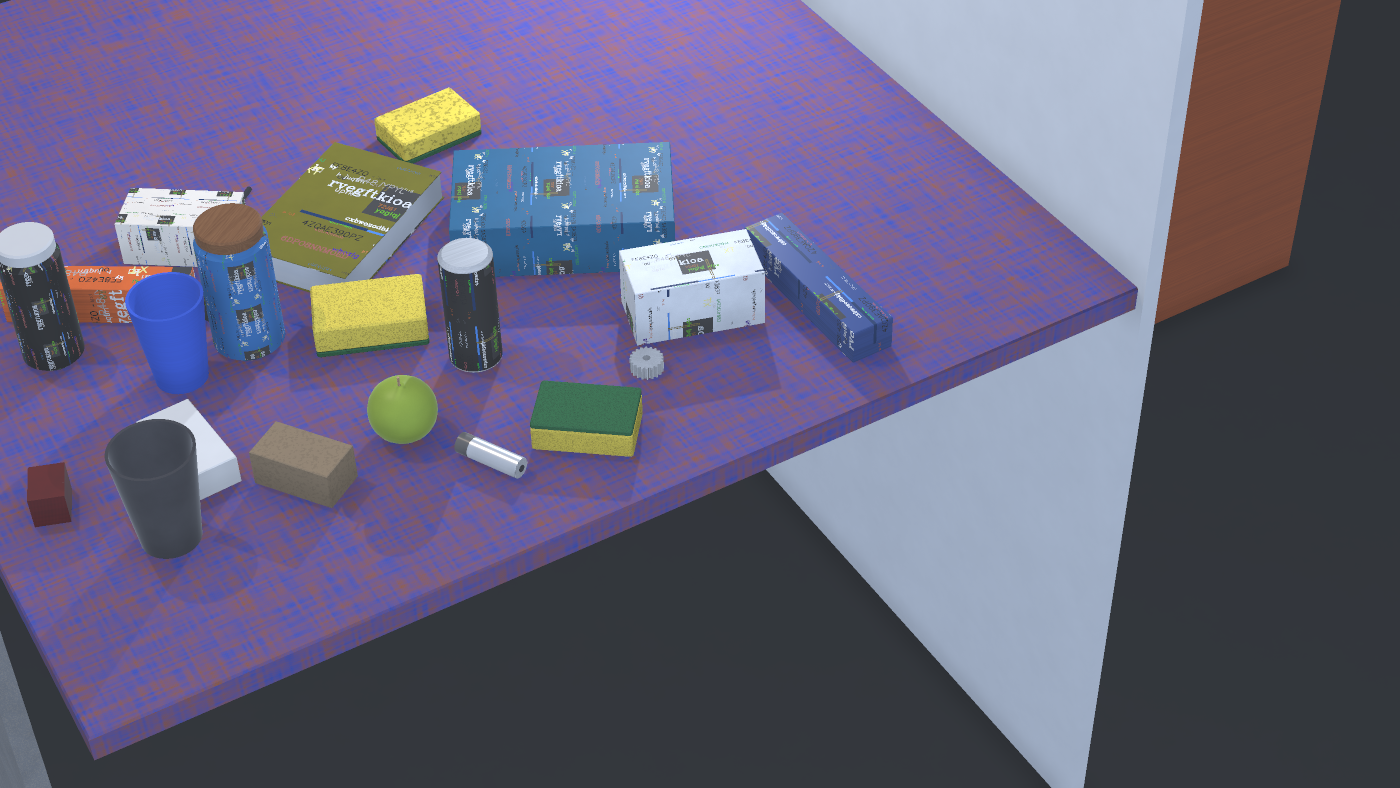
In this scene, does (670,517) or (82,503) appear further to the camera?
(670,517)

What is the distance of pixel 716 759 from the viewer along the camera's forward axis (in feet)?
9.792

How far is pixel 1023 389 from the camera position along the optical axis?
2636mm

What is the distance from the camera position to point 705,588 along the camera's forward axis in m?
3.208

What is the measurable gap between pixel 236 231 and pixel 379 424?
23.6 cm

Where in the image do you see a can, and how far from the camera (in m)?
(470, 304), 2.212 m

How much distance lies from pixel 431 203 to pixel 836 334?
0.483 meters

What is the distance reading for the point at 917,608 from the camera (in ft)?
10.165

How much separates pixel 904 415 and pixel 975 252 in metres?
0.550

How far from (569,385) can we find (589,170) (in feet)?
0.999

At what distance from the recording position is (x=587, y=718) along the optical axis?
9.970ft

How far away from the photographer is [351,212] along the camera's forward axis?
7.921 ft

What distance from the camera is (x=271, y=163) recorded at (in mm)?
2539

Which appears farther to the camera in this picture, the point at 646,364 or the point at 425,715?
the point at 425,715

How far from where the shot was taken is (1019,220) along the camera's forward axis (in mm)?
2441

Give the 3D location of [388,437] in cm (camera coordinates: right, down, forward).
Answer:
(-29.4, 4.1, 217.6)

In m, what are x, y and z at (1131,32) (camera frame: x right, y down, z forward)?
(0.414, -0.347, 2.207)
